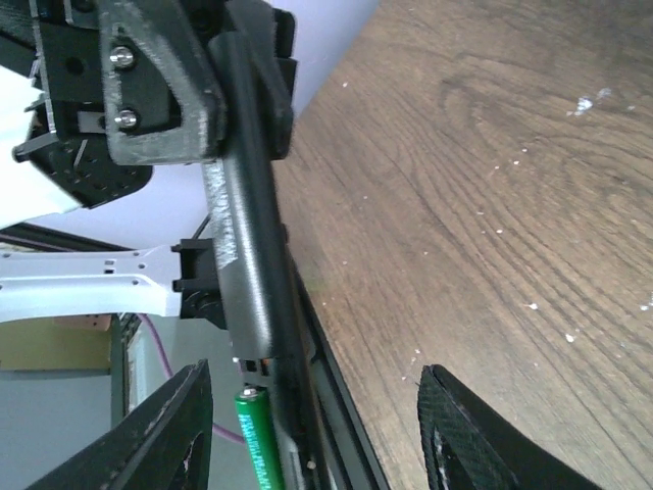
In this image, the green battery sits on the gripper's left.
The estimated depth of the green battery from the camera is 9.5 centimeters.
